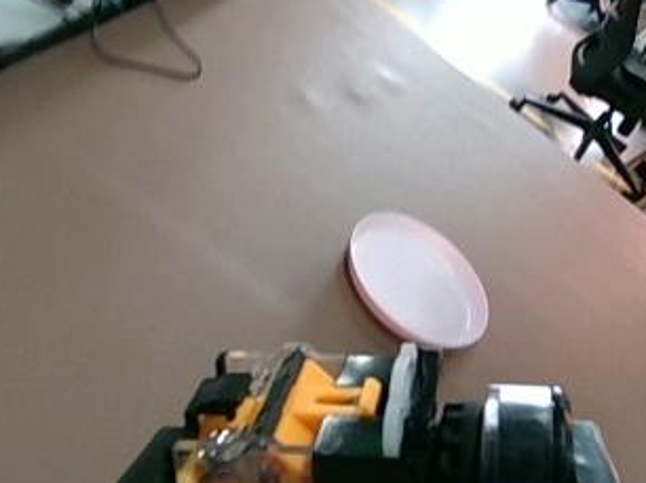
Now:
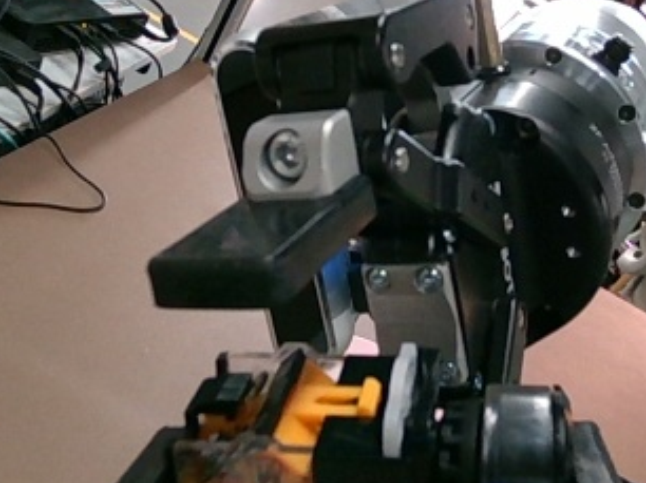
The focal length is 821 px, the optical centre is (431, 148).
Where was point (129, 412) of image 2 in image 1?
[223, 259]
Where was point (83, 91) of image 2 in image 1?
out of view
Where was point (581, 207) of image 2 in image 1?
moved
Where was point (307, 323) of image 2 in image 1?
moved
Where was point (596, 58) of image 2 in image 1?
moved
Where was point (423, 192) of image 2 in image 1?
moved
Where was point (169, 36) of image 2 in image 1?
out of view
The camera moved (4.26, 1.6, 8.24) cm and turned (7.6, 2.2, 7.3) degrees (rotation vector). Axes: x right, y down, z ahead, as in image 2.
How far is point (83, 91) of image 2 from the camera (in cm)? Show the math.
Same point in image 1: out of view, so can't triangulate
Depth by eye ≈ 109.5 cm
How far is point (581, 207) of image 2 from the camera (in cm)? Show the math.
Same point in image 1: it moved, so can't triangulate
Depth by eye ≈ 26.8 cm
